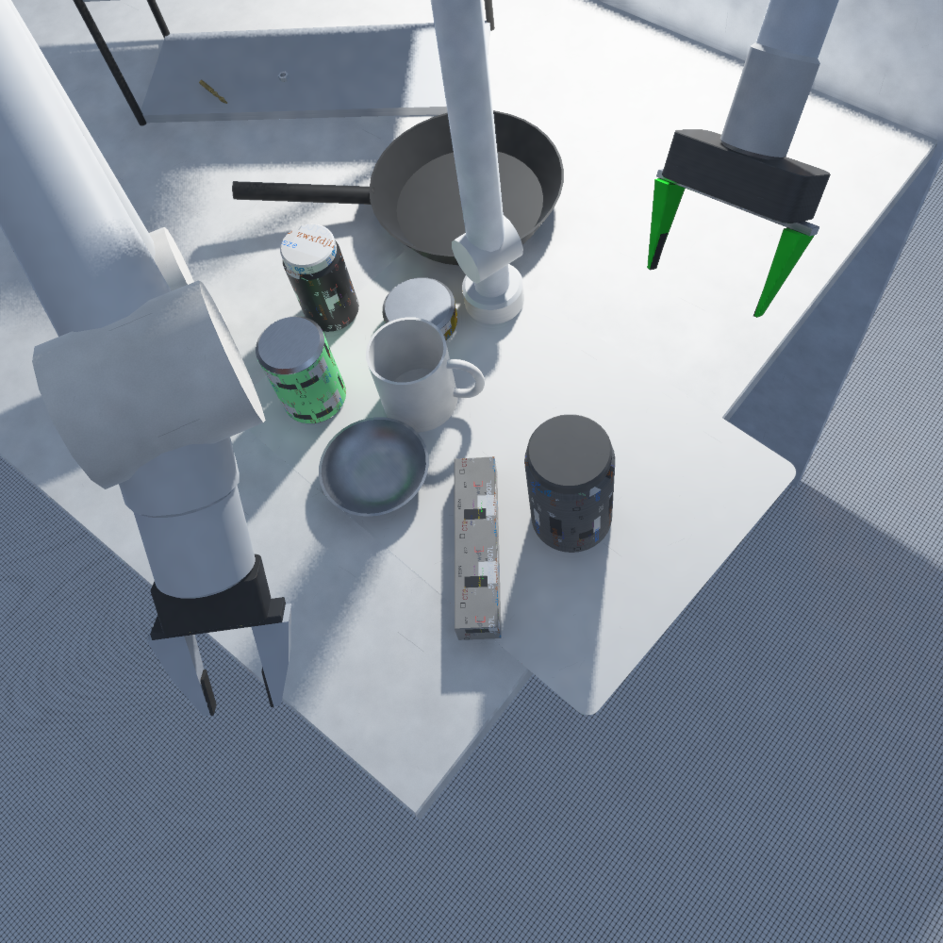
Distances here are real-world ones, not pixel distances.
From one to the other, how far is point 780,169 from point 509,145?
659 millimetres

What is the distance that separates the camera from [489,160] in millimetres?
902

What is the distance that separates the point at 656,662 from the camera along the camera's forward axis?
6.100 ft

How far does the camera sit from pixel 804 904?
64.52 inches

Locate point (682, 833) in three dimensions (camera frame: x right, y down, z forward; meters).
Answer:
(0.381, 0.654, 1.712)

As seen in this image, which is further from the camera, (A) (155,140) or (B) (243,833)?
(B) (243,833)

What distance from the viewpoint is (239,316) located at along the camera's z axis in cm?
115.5

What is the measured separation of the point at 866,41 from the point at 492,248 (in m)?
0.538

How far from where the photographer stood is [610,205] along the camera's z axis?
1.173m

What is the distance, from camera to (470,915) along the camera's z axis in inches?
66.46

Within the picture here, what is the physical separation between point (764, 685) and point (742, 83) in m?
1.418

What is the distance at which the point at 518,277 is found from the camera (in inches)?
43.00

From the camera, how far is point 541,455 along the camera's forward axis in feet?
2.804

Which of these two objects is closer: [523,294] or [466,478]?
[466,478]

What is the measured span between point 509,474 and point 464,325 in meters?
0.206

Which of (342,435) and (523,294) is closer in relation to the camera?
(342,435)

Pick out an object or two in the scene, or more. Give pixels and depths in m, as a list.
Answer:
- can [301,369]: 0.977 m
- mug [413,360]: 1.071 m

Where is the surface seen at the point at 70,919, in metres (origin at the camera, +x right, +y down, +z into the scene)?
(-0.745, 0.833, 1.757)
